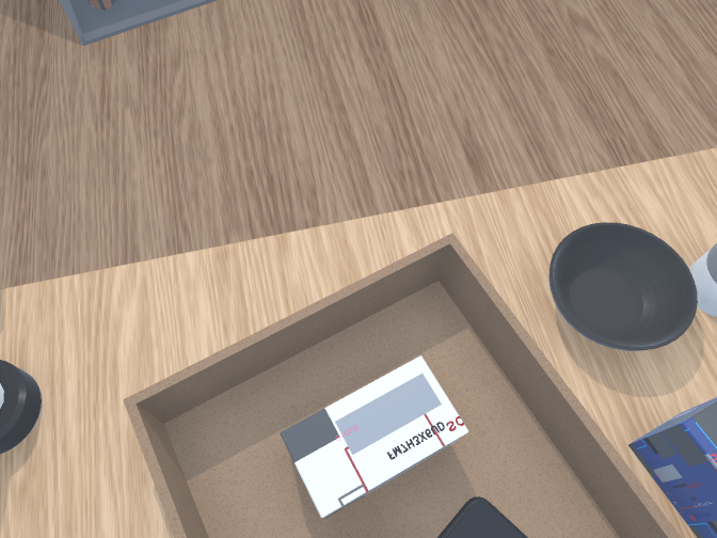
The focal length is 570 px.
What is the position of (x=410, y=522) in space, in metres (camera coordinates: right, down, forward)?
(0.041, 0.202, 0.457)

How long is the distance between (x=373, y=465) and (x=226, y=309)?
21.7 cm

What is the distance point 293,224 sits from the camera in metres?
1.35

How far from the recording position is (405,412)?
42.5 cm

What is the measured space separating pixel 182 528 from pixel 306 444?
0.10 m

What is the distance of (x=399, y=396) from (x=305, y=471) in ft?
0.29

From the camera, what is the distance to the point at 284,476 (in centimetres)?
47.1

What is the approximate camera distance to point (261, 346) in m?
0.46

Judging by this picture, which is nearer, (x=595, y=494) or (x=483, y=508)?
(x=483, y=508)

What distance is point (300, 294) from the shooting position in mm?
549

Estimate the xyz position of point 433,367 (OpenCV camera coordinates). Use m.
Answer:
(0.067, 0.088, 0.515)

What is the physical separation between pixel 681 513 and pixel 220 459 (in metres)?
0.37

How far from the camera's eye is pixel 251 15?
167.9cm

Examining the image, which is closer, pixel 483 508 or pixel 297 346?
pixel 483 508

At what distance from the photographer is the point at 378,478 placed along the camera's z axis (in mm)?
405

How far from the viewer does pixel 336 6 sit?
1696 millimetres

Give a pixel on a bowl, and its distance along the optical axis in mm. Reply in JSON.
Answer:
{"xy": [622, 287], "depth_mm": 553}

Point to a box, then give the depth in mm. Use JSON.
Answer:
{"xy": [372, 436], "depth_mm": 417}
